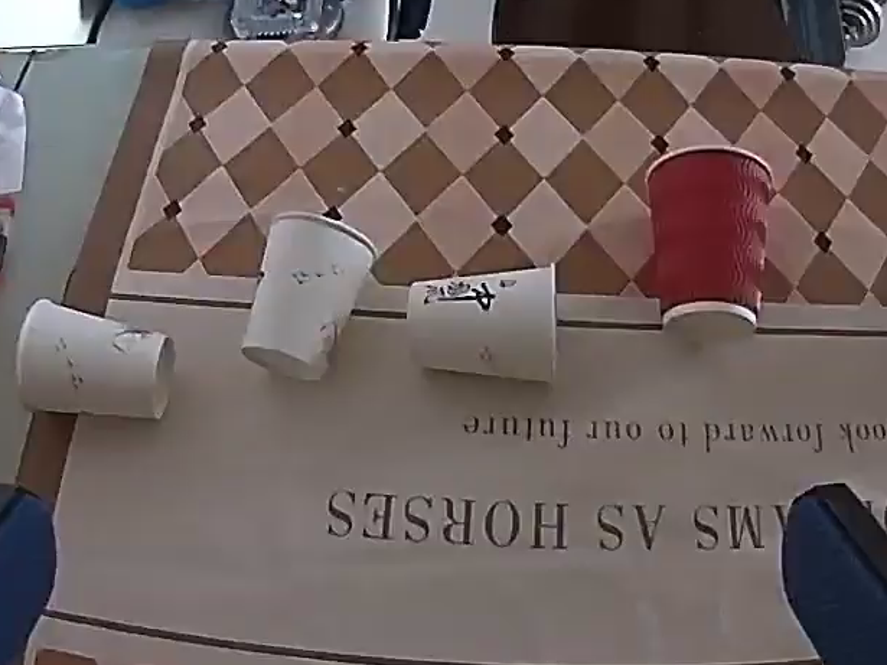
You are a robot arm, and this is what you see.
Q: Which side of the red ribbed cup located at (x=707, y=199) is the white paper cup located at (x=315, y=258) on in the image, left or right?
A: left
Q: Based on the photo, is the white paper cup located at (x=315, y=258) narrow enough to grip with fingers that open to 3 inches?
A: yes
